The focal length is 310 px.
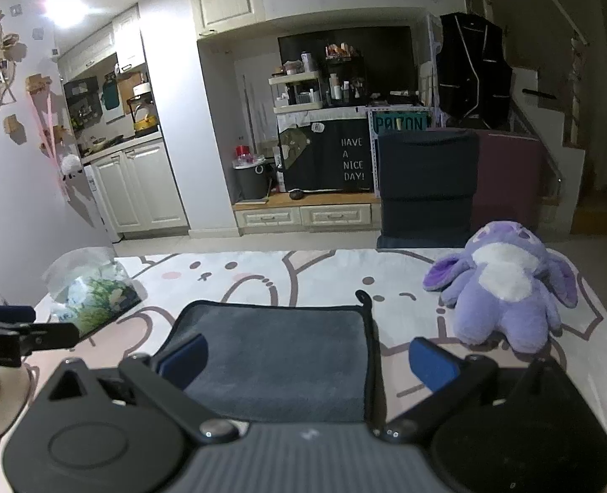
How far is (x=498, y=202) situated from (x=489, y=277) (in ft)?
5.02

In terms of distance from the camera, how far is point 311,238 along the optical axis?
7.153 ft

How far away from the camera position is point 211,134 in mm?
1986

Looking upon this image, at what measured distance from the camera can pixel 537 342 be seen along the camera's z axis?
0.27 m

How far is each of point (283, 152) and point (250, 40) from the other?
980 millimetres

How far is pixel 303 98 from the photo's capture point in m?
1.89

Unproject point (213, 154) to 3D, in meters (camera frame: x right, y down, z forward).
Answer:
(-0.629, -0.649, 2.067)

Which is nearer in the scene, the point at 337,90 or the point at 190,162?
the point at 337,90

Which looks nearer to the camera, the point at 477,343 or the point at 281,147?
the point at 477,343

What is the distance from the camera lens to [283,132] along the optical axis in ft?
6.62

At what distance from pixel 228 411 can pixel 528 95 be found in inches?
84.52

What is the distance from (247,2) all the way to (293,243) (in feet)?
5.43

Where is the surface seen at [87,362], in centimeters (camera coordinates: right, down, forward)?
(-36.0, 18.5, 40.0)

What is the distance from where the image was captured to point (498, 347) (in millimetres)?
329

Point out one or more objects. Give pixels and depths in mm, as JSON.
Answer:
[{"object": "purple plush toy", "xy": [507, 284], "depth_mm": 332}]

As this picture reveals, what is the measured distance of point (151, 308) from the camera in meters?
0.51

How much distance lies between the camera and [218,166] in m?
2.11

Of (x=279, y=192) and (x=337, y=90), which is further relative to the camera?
(x=279, y=192)
